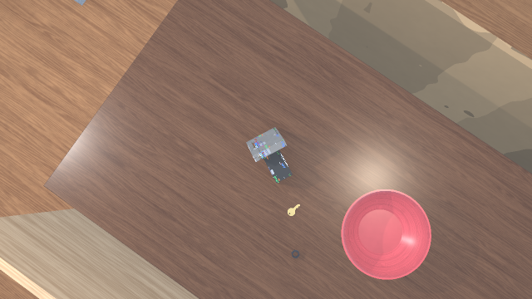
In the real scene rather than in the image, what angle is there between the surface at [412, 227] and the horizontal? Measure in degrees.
Roughly 43°.
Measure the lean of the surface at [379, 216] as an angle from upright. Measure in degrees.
Roughly 90°.
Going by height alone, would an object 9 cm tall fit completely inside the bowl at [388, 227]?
No.
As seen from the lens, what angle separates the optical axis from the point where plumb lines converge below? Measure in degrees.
Roughly 5°.
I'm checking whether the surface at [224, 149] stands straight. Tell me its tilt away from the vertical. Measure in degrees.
Roughly 90°.
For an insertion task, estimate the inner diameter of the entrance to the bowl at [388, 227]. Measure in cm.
Roughly 21 cm.
